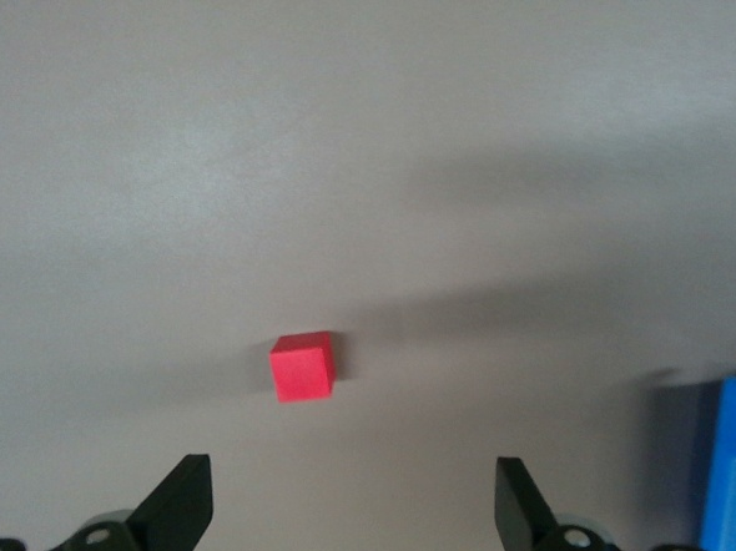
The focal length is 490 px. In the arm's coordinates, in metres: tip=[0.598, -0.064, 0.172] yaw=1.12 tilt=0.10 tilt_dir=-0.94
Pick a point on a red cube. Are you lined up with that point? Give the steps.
Red cube: at (302, 364)
Spot straight below the gripper: (379, 350)
Offset right in the image ≈ -0.047 m
Offset up in the image ≈ 0.001 m
Image right, in the arm's axes = (cos(yaw), sin(yaw)) = (cos(1.12), sin(1.12)) = (0.436, 0.900)
Image up, in the arm's axes = (-sin(yaw), cos(yaw)) = (-0.900, 0.436)
Move = offset right × image right + offset up × image up = -0.047 × (0.436, 0.900) + 0.001 × (-0.900, 0.436) = (-0.021, -0.042) m
New position = tip + move = (0.598, -0.064) + (-0.021, -0.042) = (0.577, -0.106) m
Length of the move = √((-0.021)² + (-0.042)²) = 0.047 m
Lined up (within 0.02 m)? 0.047 ≥ 0.02, so no
